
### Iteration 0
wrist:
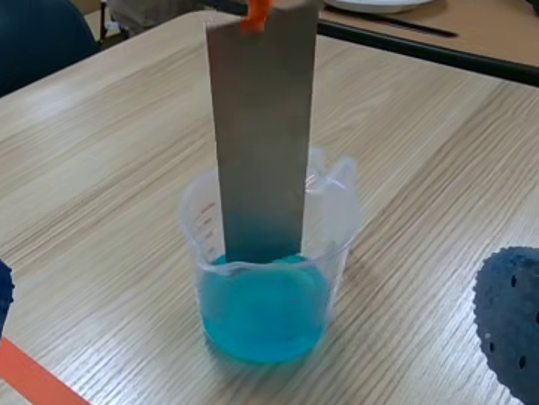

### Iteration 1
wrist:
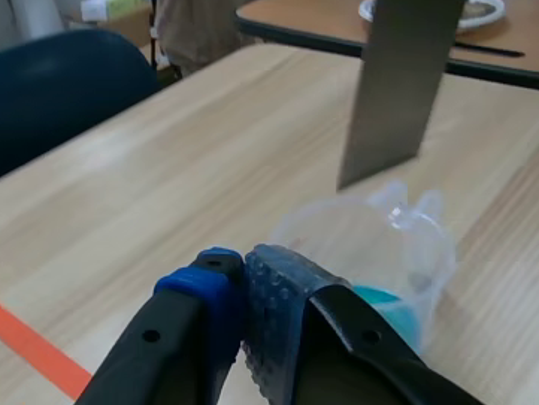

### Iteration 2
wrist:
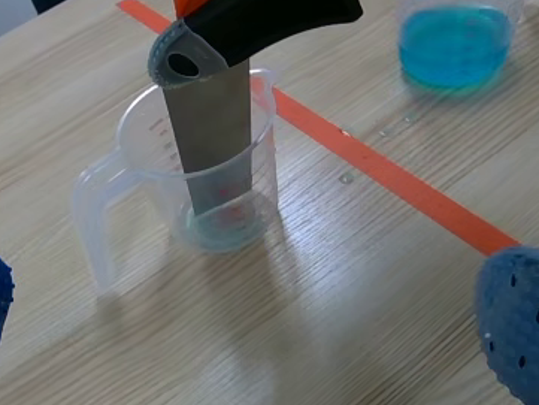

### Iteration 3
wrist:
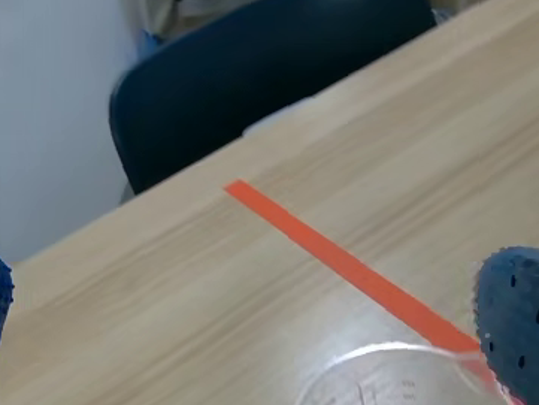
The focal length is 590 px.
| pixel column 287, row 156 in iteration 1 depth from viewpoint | 571 millimeters |
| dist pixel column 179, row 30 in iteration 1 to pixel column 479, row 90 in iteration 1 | 724 millimeters |
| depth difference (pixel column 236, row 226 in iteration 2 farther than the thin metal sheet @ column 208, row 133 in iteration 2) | 61 millimeters |
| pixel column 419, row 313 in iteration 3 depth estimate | 407 millimeters |
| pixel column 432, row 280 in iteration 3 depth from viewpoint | 430 millimeters |
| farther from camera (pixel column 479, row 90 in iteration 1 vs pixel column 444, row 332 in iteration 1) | pixel column 479, row 90 in iteration 1 |
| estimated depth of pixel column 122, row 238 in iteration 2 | 405 millimeters |
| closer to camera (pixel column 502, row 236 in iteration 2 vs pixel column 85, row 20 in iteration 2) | pixel column 502, row 236 in iteration 2 |
